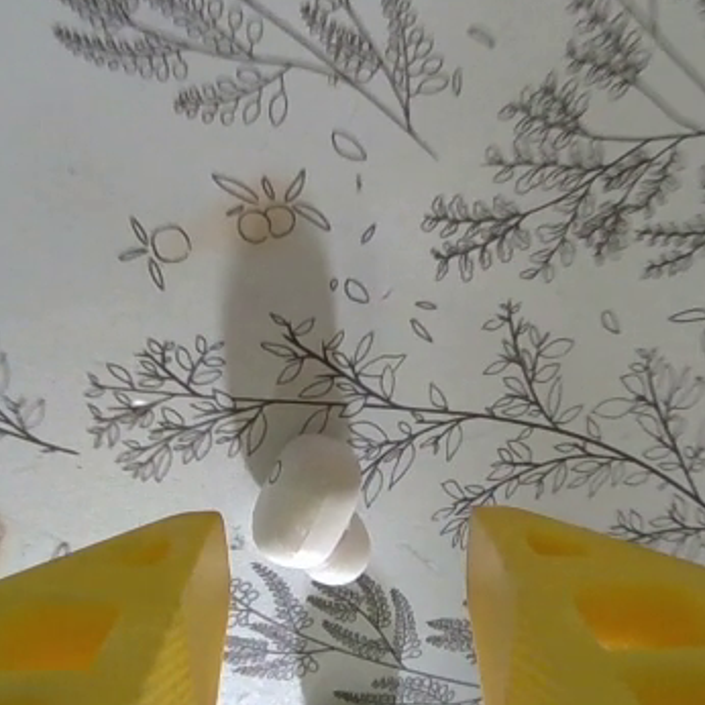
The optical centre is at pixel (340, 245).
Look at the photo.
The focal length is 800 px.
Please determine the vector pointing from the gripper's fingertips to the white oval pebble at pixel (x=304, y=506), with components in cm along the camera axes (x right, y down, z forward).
(-0.7, 0.5, 3.0)
